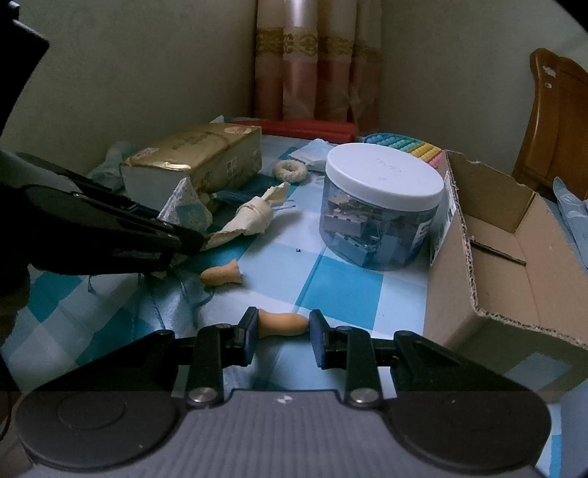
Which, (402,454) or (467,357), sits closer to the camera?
(402,454)

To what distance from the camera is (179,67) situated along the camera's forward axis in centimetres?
37.3

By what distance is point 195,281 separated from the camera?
0.616 feet

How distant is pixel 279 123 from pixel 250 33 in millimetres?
319

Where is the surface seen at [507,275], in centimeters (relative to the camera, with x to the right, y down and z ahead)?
(21.3, 2.2, 20.0)

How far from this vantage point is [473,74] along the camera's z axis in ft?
2.263

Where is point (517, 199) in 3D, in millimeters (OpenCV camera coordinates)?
(262, -61, 224)

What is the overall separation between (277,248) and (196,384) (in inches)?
6.26

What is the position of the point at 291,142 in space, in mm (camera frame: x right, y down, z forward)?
(8, -175, 412)

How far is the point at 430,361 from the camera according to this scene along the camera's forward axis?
0.081 metres

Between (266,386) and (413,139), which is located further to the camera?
(413,139)

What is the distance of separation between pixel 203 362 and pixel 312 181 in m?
0.267

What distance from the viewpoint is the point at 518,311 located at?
170mm

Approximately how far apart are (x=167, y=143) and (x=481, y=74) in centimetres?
112.2

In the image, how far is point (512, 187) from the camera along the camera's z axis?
0.723ft

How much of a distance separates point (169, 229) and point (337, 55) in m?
0.594

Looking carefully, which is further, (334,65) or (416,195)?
(334,65)

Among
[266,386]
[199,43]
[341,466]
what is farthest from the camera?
[199,43]

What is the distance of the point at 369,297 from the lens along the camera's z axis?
0.605 ft

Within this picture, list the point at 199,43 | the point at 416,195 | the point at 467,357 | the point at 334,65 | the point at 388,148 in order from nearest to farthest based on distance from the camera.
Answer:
1. the point at 467,357
2. the point at 416,195
3. the point at 388,148
4. the point at 199,43
5. the point at 334,65

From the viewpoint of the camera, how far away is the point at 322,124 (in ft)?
1.436

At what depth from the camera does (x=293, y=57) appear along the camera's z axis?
45.6cm
